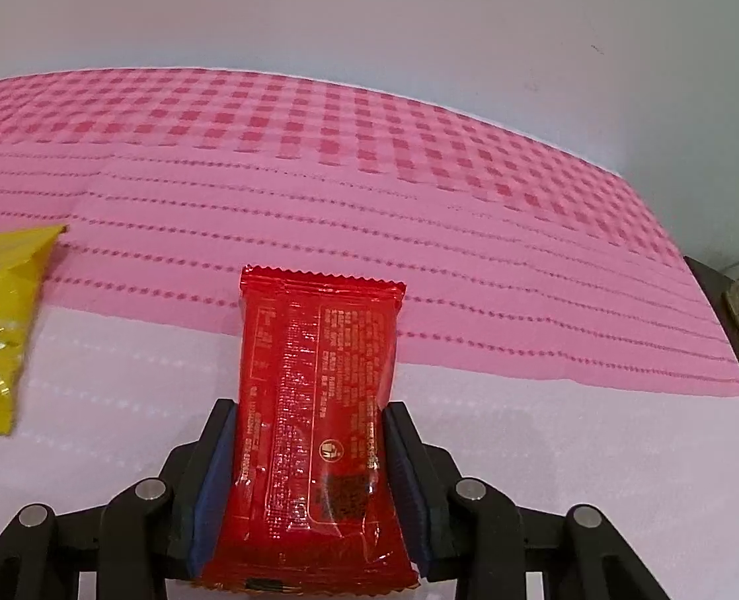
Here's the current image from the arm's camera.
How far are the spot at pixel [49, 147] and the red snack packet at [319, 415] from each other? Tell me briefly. Somewhere around 0.254 metres.
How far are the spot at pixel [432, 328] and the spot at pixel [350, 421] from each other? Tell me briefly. Somewhere around 0.071 metres.
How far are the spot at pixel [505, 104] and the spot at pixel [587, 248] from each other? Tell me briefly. Somewhere around 0.195 metres.
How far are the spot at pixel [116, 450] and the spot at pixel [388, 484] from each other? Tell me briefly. Somewhere around 0.084 metres.
